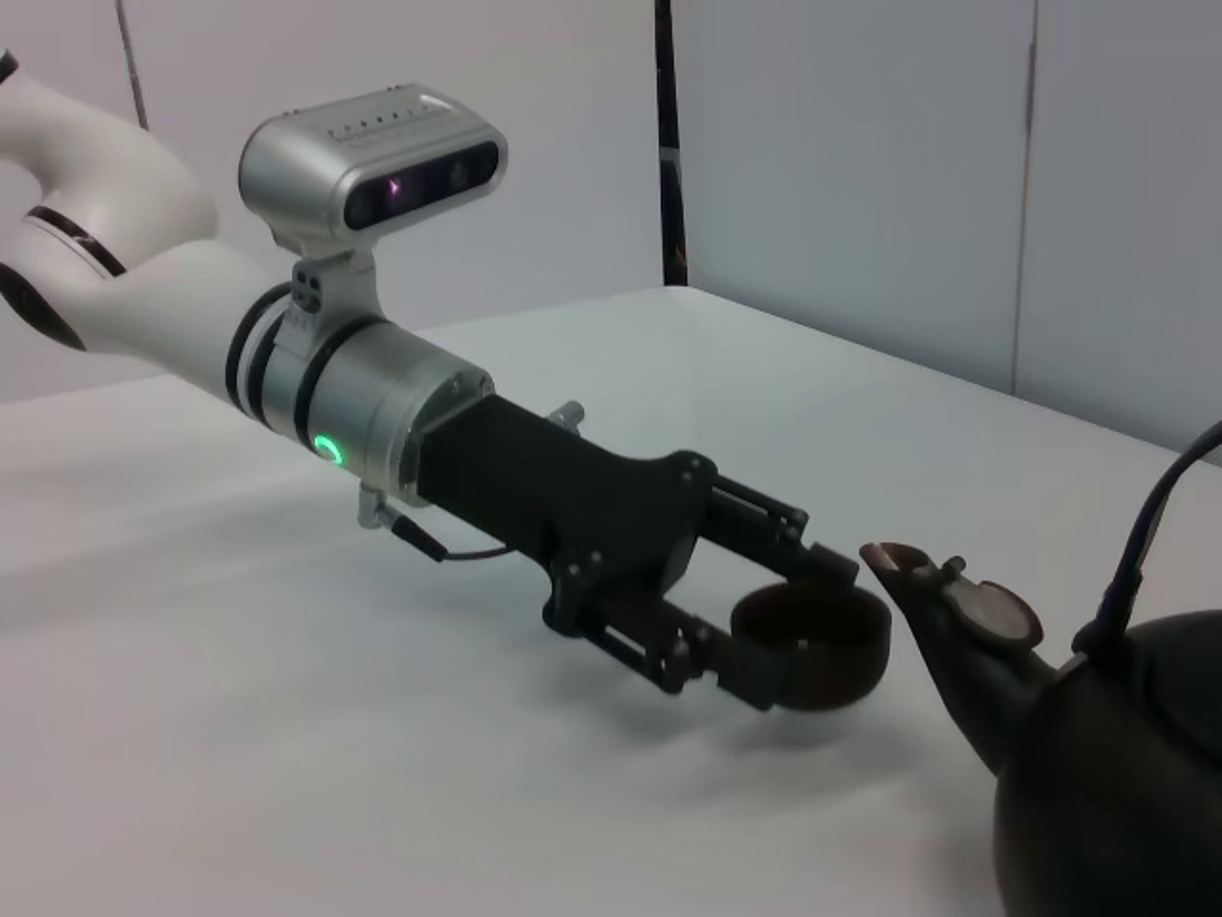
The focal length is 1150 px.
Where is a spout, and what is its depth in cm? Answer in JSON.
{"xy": [978, 631], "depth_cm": 29.8}
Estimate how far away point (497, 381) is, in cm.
79.9
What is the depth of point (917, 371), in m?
0.774
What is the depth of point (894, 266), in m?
0.797
